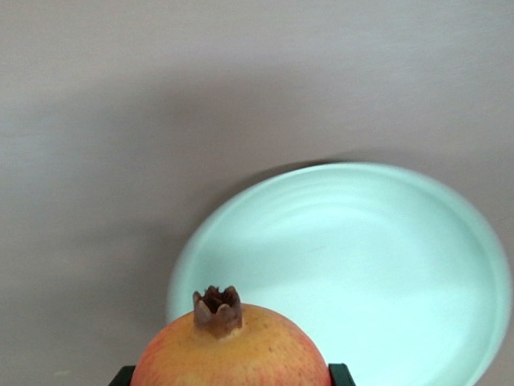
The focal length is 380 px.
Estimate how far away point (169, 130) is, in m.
0.248
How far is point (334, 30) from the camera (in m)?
0.220
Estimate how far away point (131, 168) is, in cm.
25.9
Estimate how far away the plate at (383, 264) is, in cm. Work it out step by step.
True size ≈ 20.9 cm
Edges: (215, 212), (503, 336)
Size in pixels = √((503 - 215)² + (336 - 212)²) = 314 px
Depth = focal length × true size / size in pixels = 380 × 20.9 / 314 = 25.3 cm
